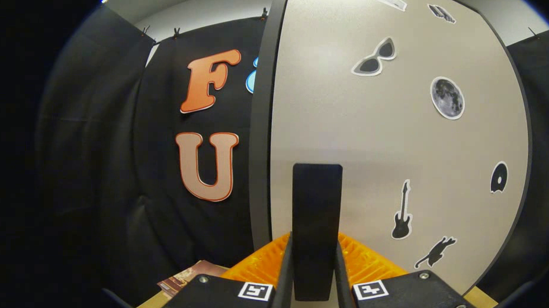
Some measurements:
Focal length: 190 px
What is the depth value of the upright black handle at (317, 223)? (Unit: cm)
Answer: The z-distance from the camera to the upright black handle at (317, 223) is 11.5 cm.
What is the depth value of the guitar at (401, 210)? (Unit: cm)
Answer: The z-distance from the camera to the guitar at (401, 210) is 13.4 cm.
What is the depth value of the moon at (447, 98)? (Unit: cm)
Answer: The z-distance from the camera to the moon at (447, 98) is 12.2 cm.
